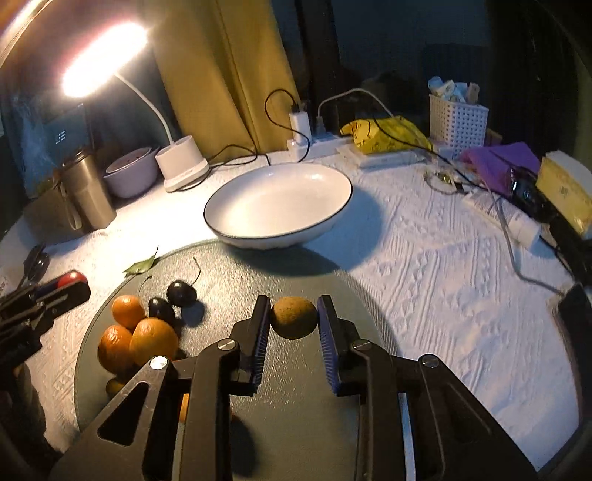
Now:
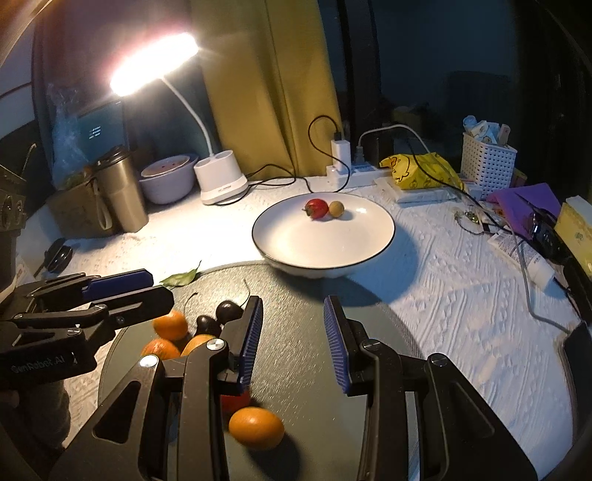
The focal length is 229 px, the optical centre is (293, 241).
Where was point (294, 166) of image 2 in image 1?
[255, 144]
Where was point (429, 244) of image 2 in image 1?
[395, 205]
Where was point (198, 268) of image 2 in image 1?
[156, 254]
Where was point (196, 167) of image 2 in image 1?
[157, 156]
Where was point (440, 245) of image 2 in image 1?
[407, 206]
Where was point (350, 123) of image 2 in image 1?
[311, 97]
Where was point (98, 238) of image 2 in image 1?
[72, 240]
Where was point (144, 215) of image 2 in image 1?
[112, 211]
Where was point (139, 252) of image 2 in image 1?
[107, 246]
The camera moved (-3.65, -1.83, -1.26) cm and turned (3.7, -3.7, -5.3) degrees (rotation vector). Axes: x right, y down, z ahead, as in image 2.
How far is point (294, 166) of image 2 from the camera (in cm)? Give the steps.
Same point in image 1: (255, 144)
Lens distortion: too large to triangulate
Depth: about 49.0 cm
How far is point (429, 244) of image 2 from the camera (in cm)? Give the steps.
Same point in image 1: (395, 205)
Lens distortion: too large to triangulate
Depth: about 26.6 cm
